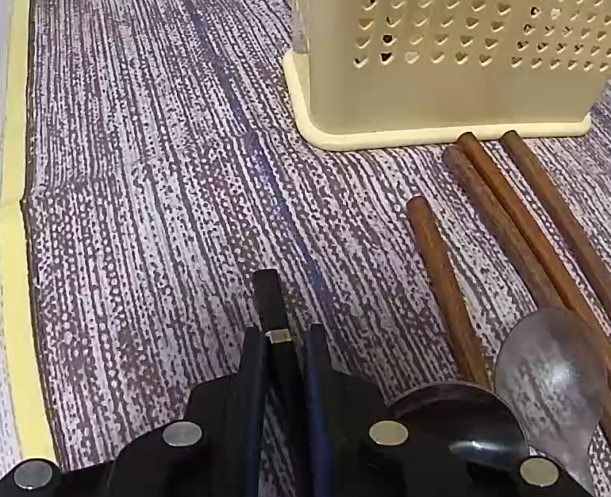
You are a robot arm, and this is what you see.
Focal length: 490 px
### Range to the point at (115,204) (mm)?
about 153 mm

### The point at (9,86) to the point at (80,61), how far (mm)?
about 36 mm

### How far does the camera sit from the point at (271,429) (mm)?
about 118 mm

### Is it the point at (451,51) or the point at (9,86) that's closer to the camera?
the point at (451,51)

### I'd like the distance from the camera to the point at (80,61). (in mm)
about 191 mm

### Work out how far the point at (371,196) is from the point at (451,51). (in mm)
about 55 mm

